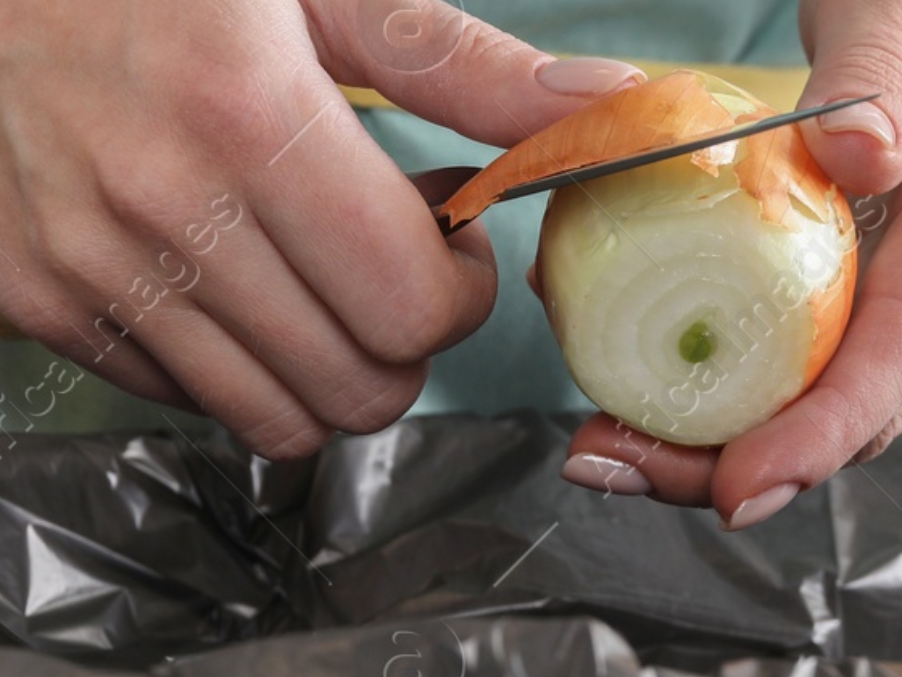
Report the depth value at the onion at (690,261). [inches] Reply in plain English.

From the lens, the onion at (690,261) is about 24.1 in away.

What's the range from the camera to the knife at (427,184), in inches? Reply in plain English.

The camera is separated from the knife at (427,184) by 24.9 in.

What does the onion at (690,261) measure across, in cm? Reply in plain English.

To grasp the onion at (690,261), the gripper must open about 7.2 cm.

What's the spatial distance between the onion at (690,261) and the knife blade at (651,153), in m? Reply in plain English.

Straight-line distance, the onion at (690,261) to the knife blade at (651,153): 0.050 m.

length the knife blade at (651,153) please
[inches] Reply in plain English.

The physical length of the knife blade at (651,153) comes to roughly 3.4 in.

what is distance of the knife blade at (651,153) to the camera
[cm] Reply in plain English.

The camera is separated from the knife blade at (651,153) by 56.8 cm.

